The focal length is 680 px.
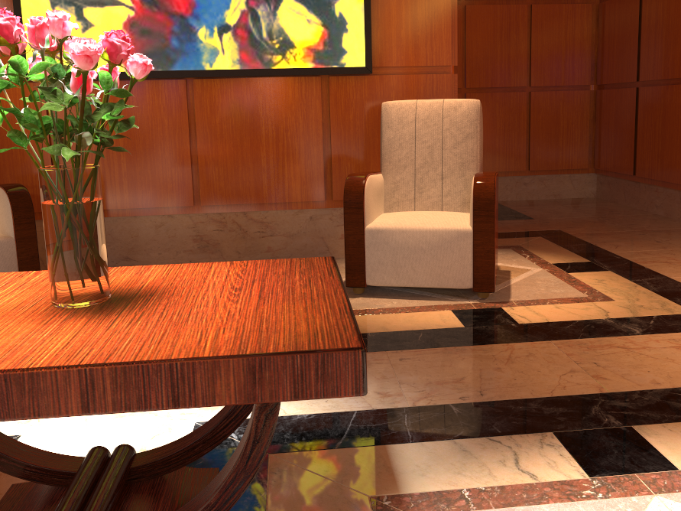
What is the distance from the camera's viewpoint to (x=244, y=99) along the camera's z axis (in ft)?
13.1

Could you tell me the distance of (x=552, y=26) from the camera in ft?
20.3

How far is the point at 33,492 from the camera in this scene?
1.72 meters

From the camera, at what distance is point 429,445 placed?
1.90m

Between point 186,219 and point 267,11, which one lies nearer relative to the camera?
point 267,11

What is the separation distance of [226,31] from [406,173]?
4.39 feet

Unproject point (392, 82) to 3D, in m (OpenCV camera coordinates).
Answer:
(0.31, -1.04, 4.05)

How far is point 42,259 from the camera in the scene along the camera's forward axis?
4.14m

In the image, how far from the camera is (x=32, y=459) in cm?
167

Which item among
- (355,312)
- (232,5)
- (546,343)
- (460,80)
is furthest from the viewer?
(460,80)

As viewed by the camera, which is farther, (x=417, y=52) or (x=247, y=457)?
(x=417, y=52)

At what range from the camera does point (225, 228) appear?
4191 millimetres

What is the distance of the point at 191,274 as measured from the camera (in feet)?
5.51

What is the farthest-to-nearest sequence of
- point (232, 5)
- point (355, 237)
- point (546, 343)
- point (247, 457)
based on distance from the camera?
point (232, 5)
point (355, 237)
point (546, 343)
point (247, 457)

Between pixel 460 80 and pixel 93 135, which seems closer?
pixel 93 135

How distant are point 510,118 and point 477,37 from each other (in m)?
0.82

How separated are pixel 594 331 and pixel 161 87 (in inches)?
107

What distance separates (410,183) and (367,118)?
676mm

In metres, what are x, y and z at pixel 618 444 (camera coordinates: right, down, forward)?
(0.76, 0.51, 1.87)

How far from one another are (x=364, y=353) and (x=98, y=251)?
638 millimetres

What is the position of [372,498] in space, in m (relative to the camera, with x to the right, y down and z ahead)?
(0.08, 0.58, 1.67)

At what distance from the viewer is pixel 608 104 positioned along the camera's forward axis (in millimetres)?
6122

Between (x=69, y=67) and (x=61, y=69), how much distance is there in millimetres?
26
